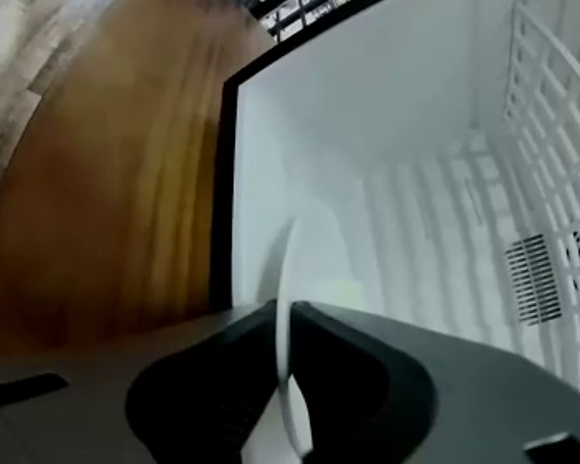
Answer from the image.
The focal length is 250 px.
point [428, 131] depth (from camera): 22.0 centimetres
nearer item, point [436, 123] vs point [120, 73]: point [120, 73]
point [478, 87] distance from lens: 15.9 centimetres
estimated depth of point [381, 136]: 23.1 centimetres
